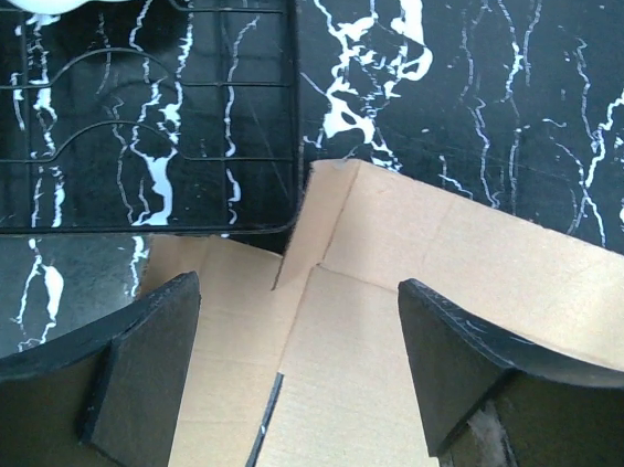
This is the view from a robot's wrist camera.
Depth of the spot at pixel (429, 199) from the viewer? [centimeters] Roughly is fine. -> Maybe 24 cm.
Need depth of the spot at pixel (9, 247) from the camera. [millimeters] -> It's about 214 mm away.
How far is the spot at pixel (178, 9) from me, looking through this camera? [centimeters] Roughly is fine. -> Somewhere near 22 cm.
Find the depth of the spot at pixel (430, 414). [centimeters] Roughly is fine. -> Roughly 11 cm from the viewpoint.
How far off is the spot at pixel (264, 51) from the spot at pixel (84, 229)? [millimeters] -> roughly 132 mm
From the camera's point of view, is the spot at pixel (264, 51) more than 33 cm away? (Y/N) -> N.
